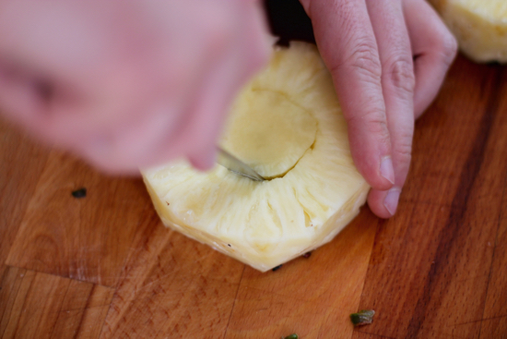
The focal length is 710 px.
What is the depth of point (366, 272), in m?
0.318
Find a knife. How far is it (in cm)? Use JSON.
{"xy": [236, 165], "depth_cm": 30.3}
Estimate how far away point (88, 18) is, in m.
0.169
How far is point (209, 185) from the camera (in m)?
0.310
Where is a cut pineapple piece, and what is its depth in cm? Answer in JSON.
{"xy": [276, 150], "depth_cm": 31.3}
